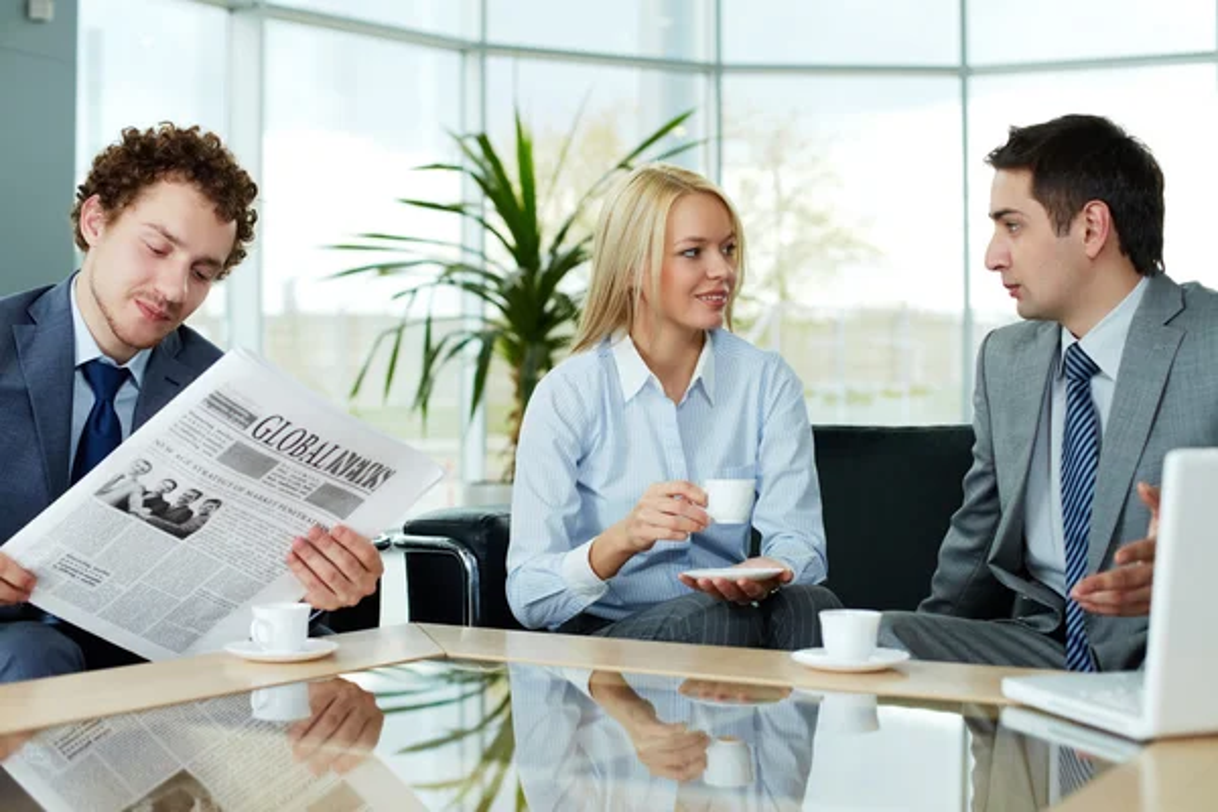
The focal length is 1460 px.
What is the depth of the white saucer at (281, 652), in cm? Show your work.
Edges: (226, 652), (338, 649)
Actual span ≈ 12.9 cm
Span in the image = √((338 - 226)² + (652 - 649)²) = 112 px
Depth = focal length × actual span / span in the image = 1460 × 12.9 / 112 = 168.2 cm
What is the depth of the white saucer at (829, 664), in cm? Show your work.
Edges: (793, 660), (910, 659)
Actual span ≈ 13.0 cm
Span in the image = √((910 - 793)² + (660 - 659)²) = 117 px
Depth = focal length × actual span / span in the image = 1460 × 13.0 / 117 = 162.2 cm
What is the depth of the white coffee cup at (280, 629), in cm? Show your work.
Edges: (250, 626), (308, 626)
Actual span ≈ 6.8 cm
Span in the image = 308 - 250 = 58 px
Depth = focal length × actual span / span in the image = 1460 × 6.8 / 58 = 171.2 cm
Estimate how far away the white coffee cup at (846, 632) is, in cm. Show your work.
Edges: (819, 618), (881, 618)
Actual span ≈ 6.9 cm
Span in the image = 881 - 819 = 62 px
Depth = focal length × actual span / span in the image = 1460 × 6.9 / 62 = 162.5 cm
